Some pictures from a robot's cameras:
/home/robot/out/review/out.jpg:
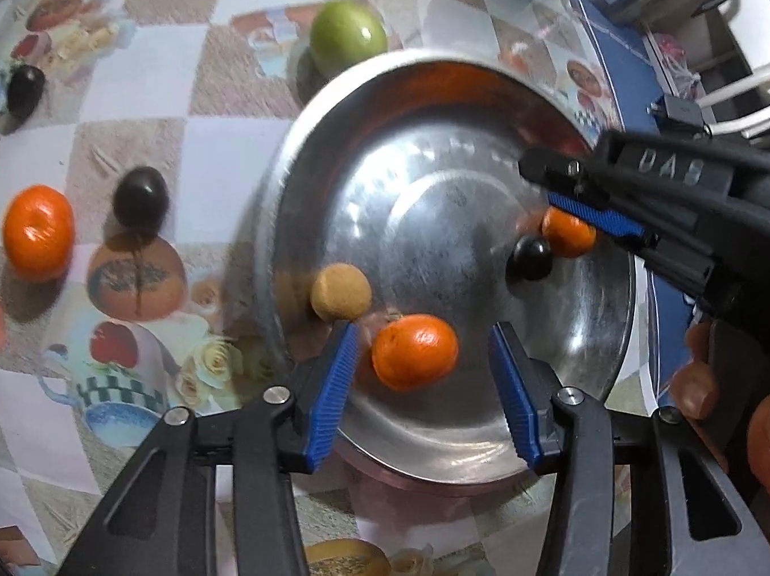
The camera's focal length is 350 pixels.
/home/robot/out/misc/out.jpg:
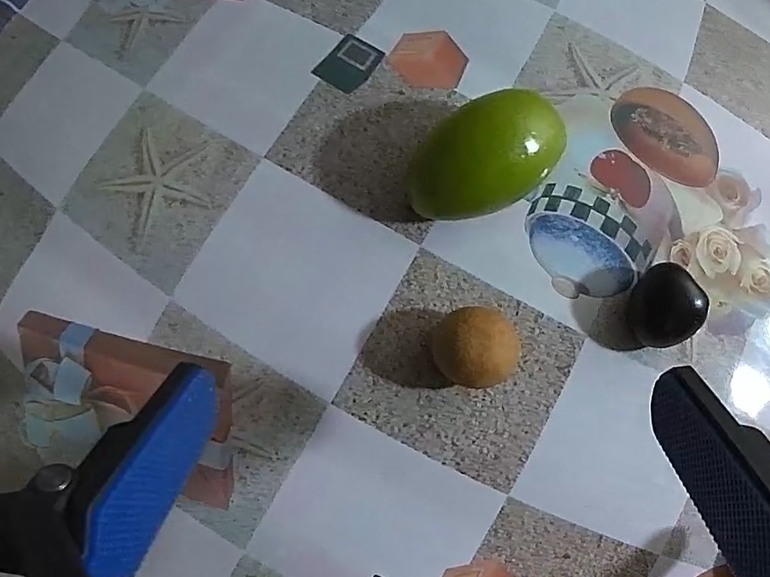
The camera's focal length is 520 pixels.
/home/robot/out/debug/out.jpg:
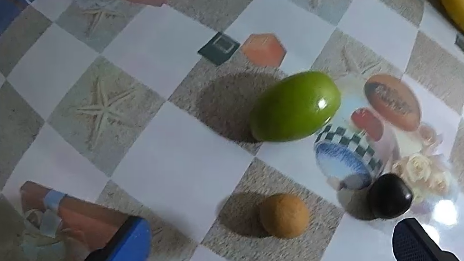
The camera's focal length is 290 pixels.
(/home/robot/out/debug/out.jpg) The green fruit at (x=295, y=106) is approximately 4 cm in width.
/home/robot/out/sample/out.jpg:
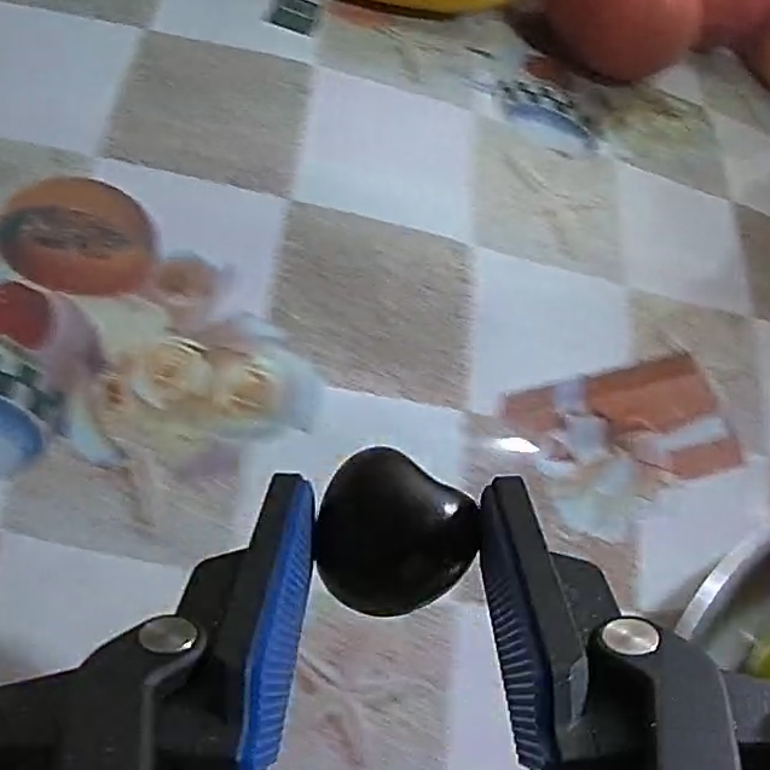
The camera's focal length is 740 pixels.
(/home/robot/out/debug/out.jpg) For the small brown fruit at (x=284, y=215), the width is 3 cm.
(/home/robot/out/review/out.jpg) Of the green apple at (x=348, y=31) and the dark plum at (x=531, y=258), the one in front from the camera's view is the green apple.
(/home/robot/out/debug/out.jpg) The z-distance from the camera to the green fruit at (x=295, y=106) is 16 cm.
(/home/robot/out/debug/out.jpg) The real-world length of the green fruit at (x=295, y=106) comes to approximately 6 cm.
